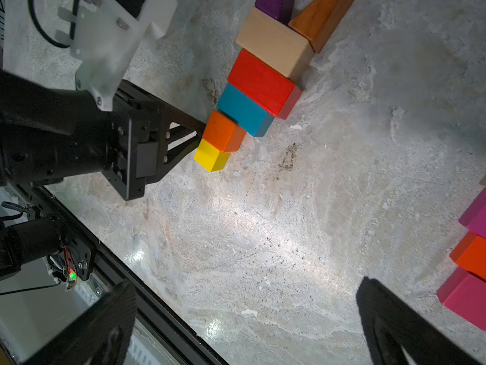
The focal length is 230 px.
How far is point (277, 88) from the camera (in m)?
0.193
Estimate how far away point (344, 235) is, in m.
0.207
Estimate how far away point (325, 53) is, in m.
0.199
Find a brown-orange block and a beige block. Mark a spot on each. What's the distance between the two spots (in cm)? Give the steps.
Brown-orange block: at (222, 134), depth ≈ 22.0 cm
Beige block: at (272, 41), depth ≈ 18.9 cm
Difference in the image plane ≈ 7.9 cm
Depth difference = 22.0 − 18.9 = 3.1 cm
Distance = √(difference in the image plane² + depth difference²) = √(7.9² + 3.1²) = 8.5 cm
